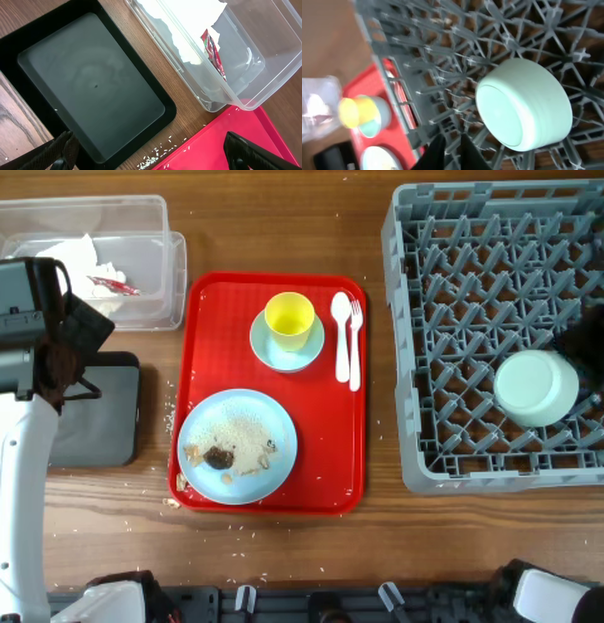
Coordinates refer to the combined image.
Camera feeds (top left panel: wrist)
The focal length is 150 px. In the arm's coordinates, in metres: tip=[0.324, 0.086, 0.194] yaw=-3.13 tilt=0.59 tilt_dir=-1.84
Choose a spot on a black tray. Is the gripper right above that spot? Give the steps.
Black tray: pixel (94, 85)
Where the gripper would land: (131, 114)
Offset right in the picture ≈ -0.070 m
Offset up in the picture ≈ 0.054 m
Picture right, in the arm's axes = (cos(yaw), sin(yaw)) = (cos(-3.13), sin(-3.13)) = (-1.000, -0.012)
Picture up, in the arm's axes = (-sin(yaw), cos(yaw)) = (0.012, -1.000)
Move = offset right × picture right + offset up × picture up = -0.070 × (-1.000, -0.012) + 0.054 × (0.012, -1.000) = (0.071, -0.053) m
Target = tip + move = (0.324, 0.086) + (0.071, -0.053) = (0.395, 0.033) m
Distance to move = √(0.071² + (-0.053)²) = 0.089 m
Lined up (within 0.02 m)? 0.089 ≥ 0.02, so no
